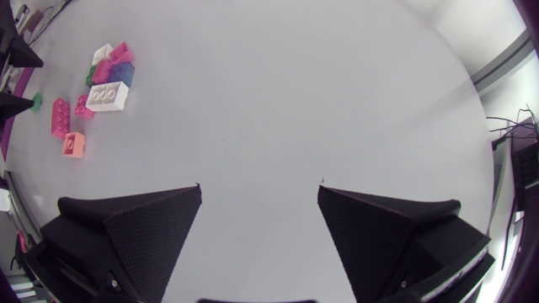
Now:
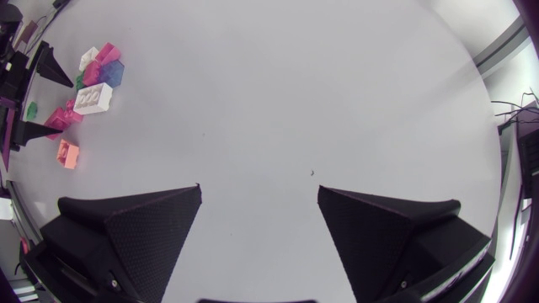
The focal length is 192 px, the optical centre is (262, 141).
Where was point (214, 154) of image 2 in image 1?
[233, 159]
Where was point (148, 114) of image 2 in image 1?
[167, 116]
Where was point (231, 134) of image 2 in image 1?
[250, 141]
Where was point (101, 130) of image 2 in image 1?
[115, 128]
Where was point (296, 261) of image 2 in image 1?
[305, 260]
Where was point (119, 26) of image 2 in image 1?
[134, 25]
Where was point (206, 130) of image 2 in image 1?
[227, 136]
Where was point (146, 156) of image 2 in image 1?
[164, 158]
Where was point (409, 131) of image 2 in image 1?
[408, 145]
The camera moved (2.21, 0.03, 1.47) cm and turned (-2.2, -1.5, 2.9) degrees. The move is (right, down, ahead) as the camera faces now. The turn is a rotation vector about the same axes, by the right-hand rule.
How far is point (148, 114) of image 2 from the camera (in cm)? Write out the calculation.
Match in image 1: (167, 116)
Lens distortion: too large to triangulate
Depth ≈ 18.1 cm
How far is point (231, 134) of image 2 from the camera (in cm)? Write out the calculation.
Match in image 1: (250, 141)
Lens distortion: small
Without the rotation = (250, 141) rotated by (2.2, 1.5, -2.9) degrees = (255, 134)
Disparity in x = 255 - 231 = 24 px
Pixels from centre = 255 - 262 = -7 px
Depth = (focal length × move right - pixels from centre × move ahead) / disparity = (192 × 2.21 - (-7) × 1.47) / 24 = (424.32 - (-10.29)) / 24 = 434.61 / 24 = 18.1 cm
